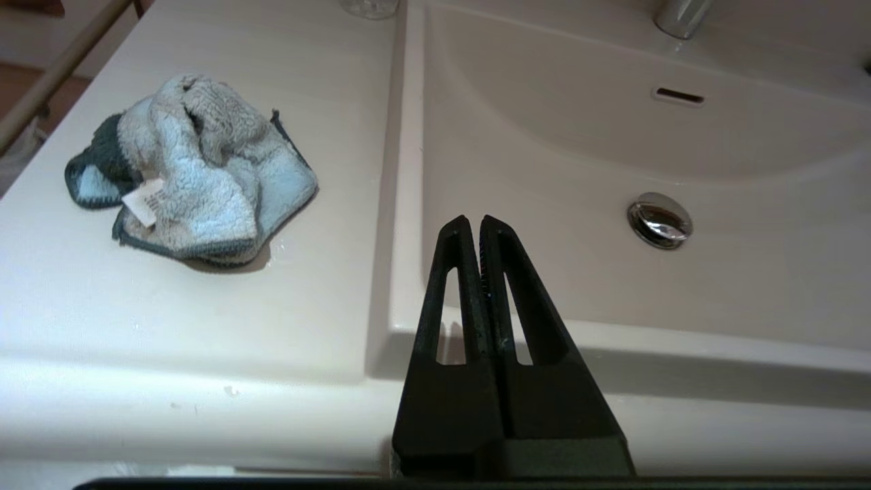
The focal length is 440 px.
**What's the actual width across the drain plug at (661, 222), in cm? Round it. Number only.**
6

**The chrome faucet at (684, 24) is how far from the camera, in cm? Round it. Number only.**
48

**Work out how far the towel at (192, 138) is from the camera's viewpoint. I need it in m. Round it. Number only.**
0.24

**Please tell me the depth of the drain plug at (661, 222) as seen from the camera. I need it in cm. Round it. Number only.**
46

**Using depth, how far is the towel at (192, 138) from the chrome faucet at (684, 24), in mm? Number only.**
511

